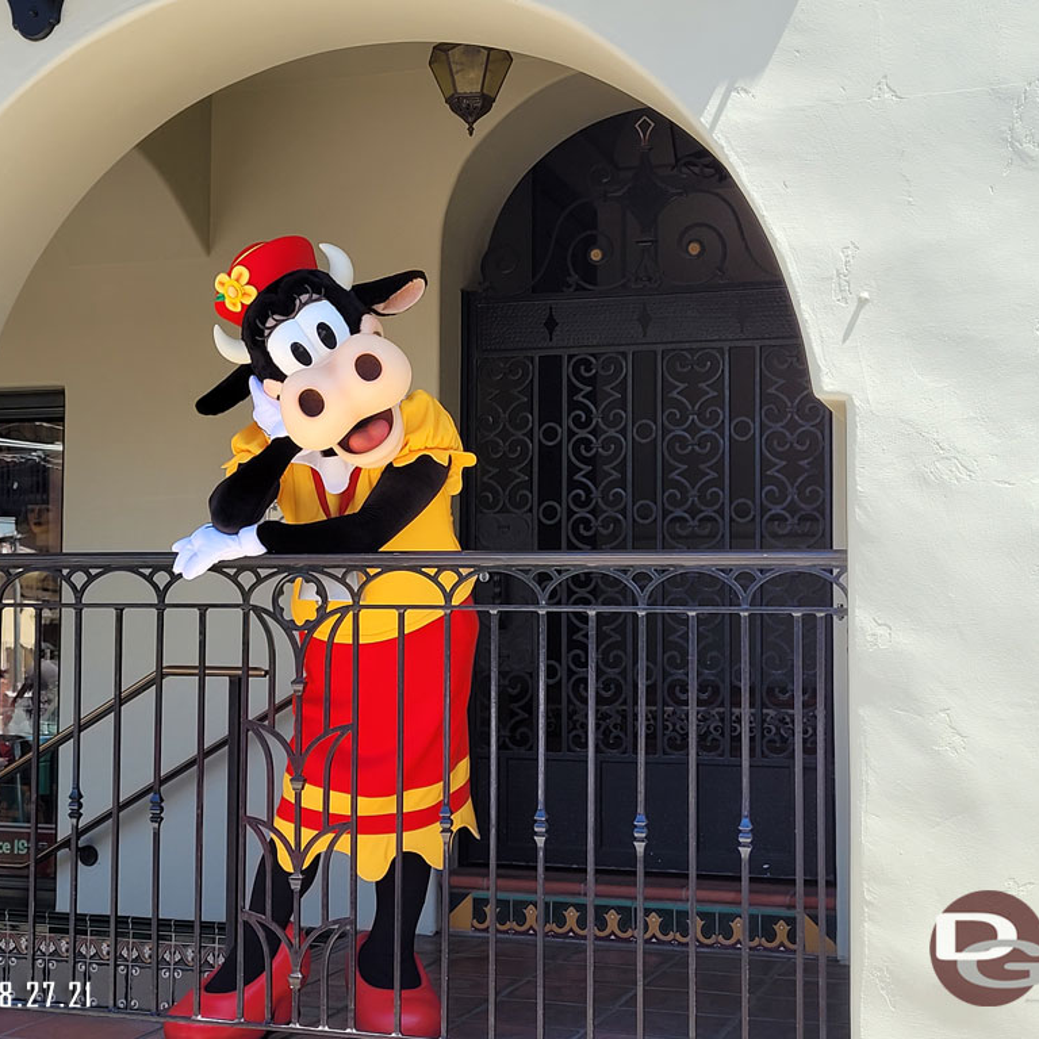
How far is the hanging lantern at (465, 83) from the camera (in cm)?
547.3
